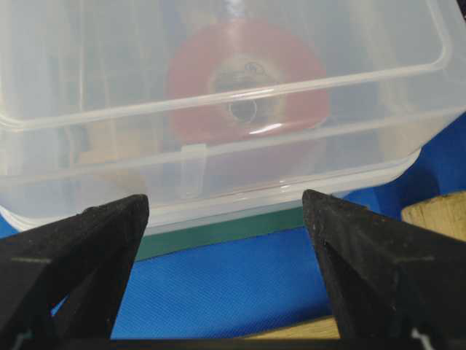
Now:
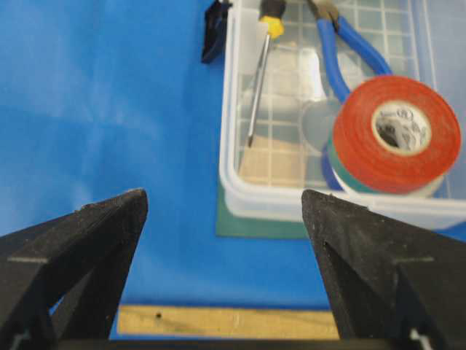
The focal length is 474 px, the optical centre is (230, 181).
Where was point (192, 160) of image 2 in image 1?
hidden
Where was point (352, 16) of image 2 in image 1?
out of view
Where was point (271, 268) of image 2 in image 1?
[152, 311]
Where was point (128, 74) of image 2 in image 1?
out of view
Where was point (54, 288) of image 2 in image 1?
on the gripper
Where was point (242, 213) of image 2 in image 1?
hidden
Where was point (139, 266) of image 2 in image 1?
out of view
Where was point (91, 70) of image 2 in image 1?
out of view
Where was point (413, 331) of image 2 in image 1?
on the gripper
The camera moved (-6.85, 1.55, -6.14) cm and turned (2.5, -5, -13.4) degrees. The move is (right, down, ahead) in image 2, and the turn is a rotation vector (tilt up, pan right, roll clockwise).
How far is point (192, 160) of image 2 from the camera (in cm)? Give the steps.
Same point in image 1: hidden, so can't triangulate
Estimated depth: about 36.1 cm
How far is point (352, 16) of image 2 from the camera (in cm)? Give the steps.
Same point in image 1: out of view, so can't triangulate
Estimated depth: about 41.8 cm
